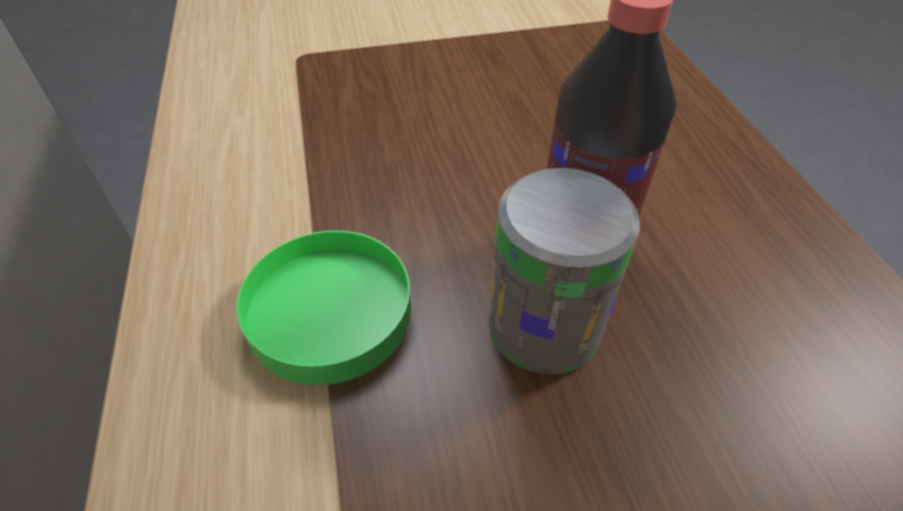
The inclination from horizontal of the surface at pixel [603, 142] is 90 degrees.
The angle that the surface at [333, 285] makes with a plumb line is 90 degrees.
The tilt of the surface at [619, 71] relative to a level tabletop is 62 degrees.
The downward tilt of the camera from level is 48 degrees.
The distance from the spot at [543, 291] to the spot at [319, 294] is 17.0 cm.
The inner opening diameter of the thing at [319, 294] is 10.9 cm.
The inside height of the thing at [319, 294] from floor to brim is 1.8 cm.
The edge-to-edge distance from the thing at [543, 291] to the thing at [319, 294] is 5.2 cm.
